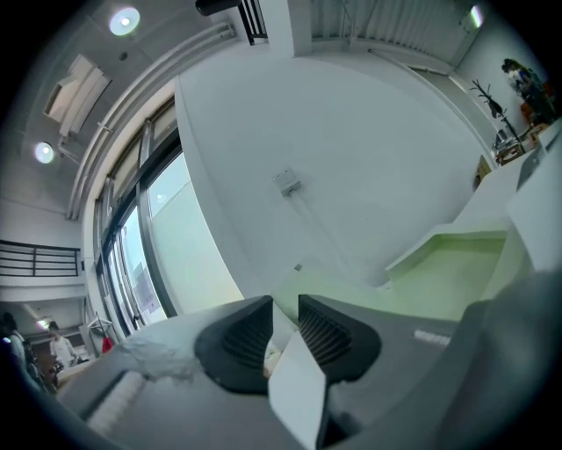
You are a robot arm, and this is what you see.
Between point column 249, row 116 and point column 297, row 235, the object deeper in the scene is point column 249, row 116.
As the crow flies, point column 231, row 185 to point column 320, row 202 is 386 mm.
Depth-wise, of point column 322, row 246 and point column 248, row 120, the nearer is point column 322, row 246.
